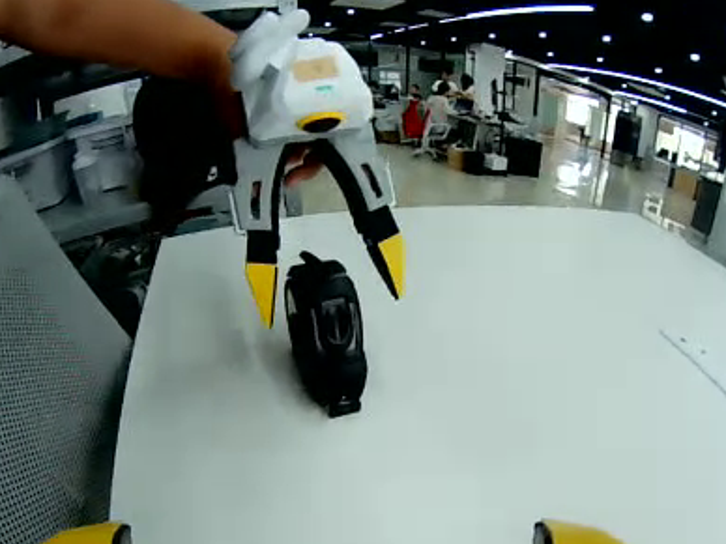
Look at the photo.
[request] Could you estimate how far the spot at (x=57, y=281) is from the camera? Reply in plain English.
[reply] The distance between the lens and the spot at (x=57, y=281) is 260mm.
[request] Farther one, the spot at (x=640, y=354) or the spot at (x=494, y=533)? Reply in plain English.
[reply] Comparing how far the spot at (x=640, y=354) and the spot at (x=494, y=533) are from the camera, the farther is the spot at (x=640, y=354).
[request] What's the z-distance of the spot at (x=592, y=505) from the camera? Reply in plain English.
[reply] From where the picture was taken, the spot at (x=592, y=505) is about 192mm away.
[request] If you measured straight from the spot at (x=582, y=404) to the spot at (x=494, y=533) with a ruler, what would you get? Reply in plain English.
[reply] The straight-line distance between the spot at (x=582, y=404) and the spot at (x=494, y=533) is 150mm.
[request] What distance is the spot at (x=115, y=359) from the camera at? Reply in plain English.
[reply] The distance from the camera to the spot at (x=115, y=359) is 306mm.
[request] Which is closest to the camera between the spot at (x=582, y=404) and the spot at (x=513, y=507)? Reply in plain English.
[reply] In the depth comparison of the spot at (x=582, y=404) and the spot at (x=513, y=507), the closer one is the spot at (x=513, y=507).
